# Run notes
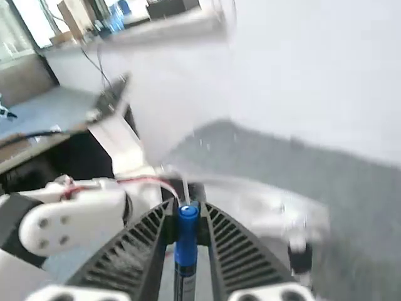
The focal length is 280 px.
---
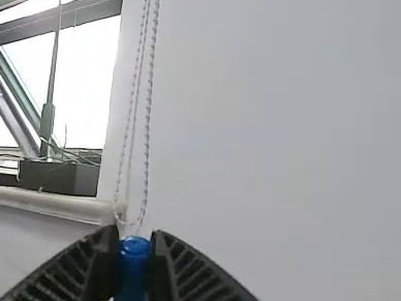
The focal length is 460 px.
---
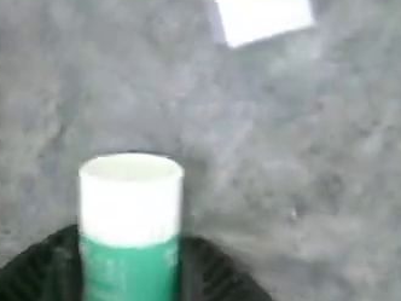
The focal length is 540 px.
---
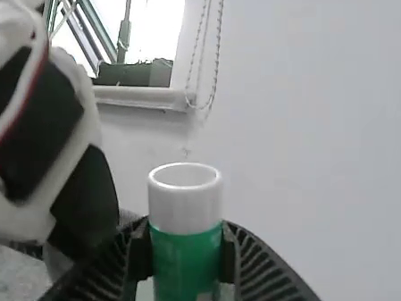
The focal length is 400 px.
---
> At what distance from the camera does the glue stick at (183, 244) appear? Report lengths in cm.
11.3 centimeters
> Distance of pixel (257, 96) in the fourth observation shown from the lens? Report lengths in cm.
53.7 centimeters
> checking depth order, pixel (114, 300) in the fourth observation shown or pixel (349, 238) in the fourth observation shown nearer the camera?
pixel (114, 300) in the fourth observation shown
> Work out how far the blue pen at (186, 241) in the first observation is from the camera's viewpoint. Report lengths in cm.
12.5 centimeters
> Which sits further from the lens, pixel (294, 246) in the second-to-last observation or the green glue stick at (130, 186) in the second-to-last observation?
pixel (294, 246) in the second-to-last observation
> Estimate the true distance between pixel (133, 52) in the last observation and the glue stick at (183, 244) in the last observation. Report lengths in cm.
103.1 centimeters
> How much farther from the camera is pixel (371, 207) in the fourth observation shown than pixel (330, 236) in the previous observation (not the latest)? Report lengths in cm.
28.4 centimeters
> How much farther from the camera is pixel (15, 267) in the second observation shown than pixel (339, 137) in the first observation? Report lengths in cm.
21.7 centimeters
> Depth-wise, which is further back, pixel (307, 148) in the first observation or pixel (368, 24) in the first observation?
pixel (307, 148) in the first observation
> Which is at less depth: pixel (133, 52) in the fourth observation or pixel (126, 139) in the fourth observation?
pixel (126, 139) in the fourth observation
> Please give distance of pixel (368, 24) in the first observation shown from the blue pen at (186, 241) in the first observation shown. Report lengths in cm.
47.0 centimeters
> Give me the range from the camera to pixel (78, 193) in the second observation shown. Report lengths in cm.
76.6 centimeters
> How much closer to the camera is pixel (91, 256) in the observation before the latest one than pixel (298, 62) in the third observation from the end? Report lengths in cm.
43.0 centimeters
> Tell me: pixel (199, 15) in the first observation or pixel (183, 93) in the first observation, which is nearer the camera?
pixel (199, 15) in the first observation
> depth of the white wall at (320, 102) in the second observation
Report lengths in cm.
51.6 centimeters
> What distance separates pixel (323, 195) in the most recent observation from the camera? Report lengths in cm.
45.1 centimeters
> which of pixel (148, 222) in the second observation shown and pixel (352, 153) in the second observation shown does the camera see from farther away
pixel (148, 222) in the second observation shown
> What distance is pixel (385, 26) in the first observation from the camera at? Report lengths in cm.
42.5 centimeters
